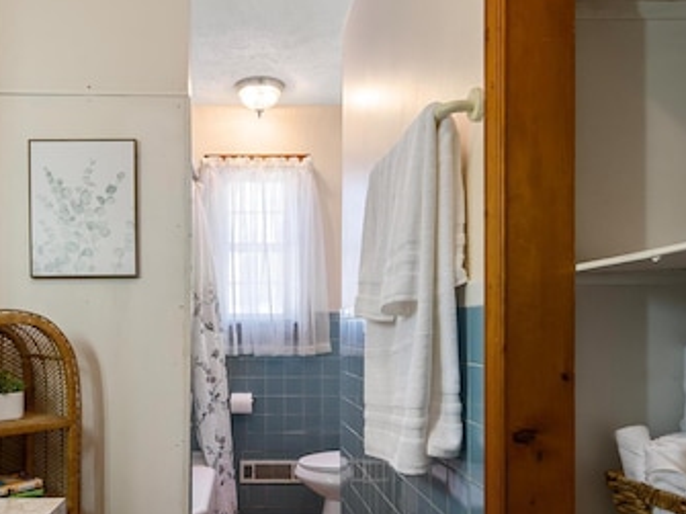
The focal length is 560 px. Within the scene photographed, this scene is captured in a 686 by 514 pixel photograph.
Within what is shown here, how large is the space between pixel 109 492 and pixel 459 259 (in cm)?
139

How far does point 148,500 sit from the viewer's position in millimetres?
1723

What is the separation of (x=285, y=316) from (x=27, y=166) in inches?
70.1

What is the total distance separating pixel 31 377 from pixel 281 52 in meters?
1.90

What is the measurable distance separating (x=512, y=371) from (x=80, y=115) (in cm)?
163

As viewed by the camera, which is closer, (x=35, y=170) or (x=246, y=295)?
(x=35, y=170)

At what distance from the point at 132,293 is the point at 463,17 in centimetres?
126

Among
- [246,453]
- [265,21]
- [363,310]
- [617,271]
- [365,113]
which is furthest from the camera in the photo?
[246,453]

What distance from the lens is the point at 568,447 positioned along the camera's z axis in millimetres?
967

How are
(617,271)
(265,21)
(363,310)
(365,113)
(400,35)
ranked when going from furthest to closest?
(265,21) → (365,113) → (400,35) → (363,310) → (617,271)

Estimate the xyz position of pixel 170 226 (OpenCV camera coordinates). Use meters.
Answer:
(-0.60, -0.10, 1.87)

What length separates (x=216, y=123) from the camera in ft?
11.2

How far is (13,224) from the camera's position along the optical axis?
1.78m

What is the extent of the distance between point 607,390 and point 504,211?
0.36 meters

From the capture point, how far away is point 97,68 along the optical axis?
191 centimetres

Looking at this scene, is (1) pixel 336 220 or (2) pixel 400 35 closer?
(2) pixel 400 35

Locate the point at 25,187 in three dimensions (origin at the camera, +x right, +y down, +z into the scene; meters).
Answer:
(-1.09, -0.24, 1.80)

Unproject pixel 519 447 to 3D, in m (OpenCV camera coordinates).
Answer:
(0.28, 0.32, 0.95)

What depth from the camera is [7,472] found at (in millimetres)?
1631

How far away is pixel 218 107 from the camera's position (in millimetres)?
3415

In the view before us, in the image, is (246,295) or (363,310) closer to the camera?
(363,310)

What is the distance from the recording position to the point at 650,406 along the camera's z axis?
1041 millimetres

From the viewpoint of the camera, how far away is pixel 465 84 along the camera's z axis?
1.22 metres
